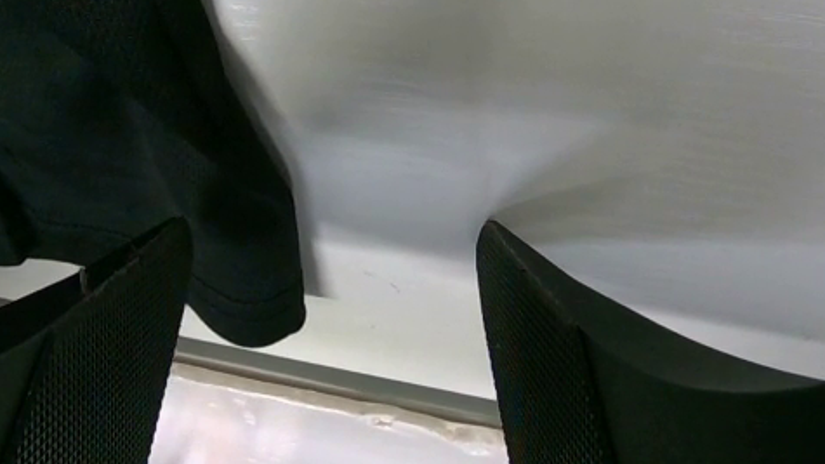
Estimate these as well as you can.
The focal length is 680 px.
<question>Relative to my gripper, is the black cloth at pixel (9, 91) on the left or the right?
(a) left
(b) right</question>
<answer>a</answer>
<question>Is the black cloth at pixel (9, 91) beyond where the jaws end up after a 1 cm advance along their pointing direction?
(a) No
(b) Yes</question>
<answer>b</answer>
